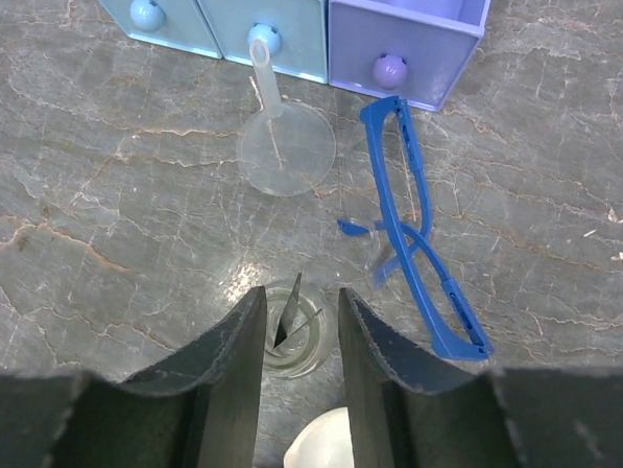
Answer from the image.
Prompt: What depth does the camera see the spot at pixel column 287, row 16 at?
A: 217 mm
B: 109 mm
Response: A

Prompt: Range to the spot at pixel column 381, row 167?
A: 200 mm
B: 349 mm
Response: A

Prompt: Range to the spot at pixel column 134, row 370?
A: 75 mm
B: 42 mm
C: 135 mm
D: 241 mm
Response: D

Prompt: What depth does the camera see the spot at pixel column 7, row 104 at?
A: 282 mm
B: 192 mm
Response: A

Prompt: quick q: the spot at pixel column 139, row 206 under 100 mm from the cam?
A: Yes
B: No
Response: B

Prompt: how far the spot at pixel column 7, row 104 from the spot at pixel column 139, row 206
A: 126 mm
B: 33 mm
C: 64 mm
D: 17 mm
Response: A

Prompt: Using depth, how far is the spot at pixel column 134, row 370 from the spot at pixel column 20, row 327?
A: 80 mm
B: 168 mm
Response: A

